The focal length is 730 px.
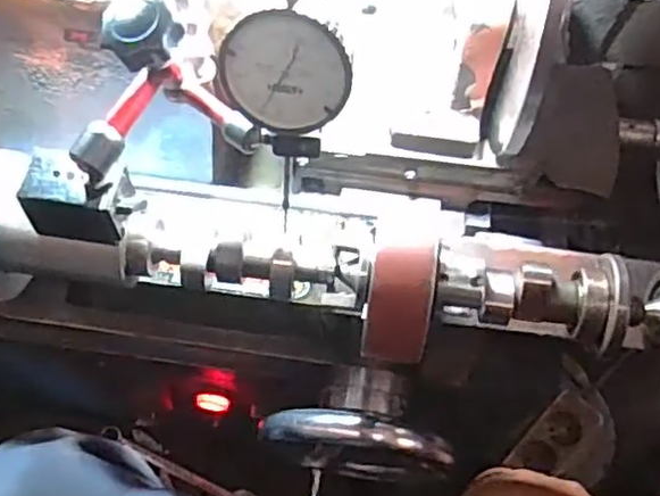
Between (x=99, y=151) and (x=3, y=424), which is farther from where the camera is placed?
(x=3, y=424)

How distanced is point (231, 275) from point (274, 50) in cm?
13.2

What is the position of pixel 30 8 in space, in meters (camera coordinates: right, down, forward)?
(-0.196, -0.157, 0.470)

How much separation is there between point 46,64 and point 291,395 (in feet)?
1.12

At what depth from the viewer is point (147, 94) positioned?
0.34 metres

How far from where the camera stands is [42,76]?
53.2 centimetres

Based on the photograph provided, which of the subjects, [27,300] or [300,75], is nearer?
[300,75]

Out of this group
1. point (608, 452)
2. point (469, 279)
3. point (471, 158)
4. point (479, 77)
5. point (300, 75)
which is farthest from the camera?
point (608, 452)

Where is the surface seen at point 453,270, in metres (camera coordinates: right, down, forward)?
(0.062, 0.011, 0.368)

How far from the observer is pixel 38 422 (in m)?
1.01

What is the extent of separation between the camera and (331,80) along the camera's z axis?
298 millimetres

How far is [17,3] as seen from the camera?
466 mm

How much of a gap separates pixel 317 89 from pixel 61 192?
13.5 cm

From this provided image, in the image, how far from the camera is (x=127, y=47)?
0.31 metres

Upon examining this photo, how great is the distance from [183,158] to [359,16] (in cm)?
18.8

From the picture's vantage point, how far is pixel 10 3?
1.535 feet

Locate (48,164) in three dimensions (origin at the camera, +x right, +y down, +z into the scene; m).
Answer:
(-0.137, -0.041, 0.351)

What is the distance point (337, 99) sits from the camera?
0.993 feet

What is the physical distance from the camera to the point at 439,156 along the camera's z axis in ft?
1.74

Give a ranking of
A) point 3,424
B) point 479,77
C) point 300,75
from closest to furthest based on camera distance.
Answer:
point 300,75
point 479,77
point 3,424

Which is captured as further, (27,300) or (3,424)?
(3,424)

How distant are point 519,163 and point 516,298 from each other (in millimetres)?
169

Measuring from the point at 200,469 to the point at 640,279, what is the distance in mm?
648
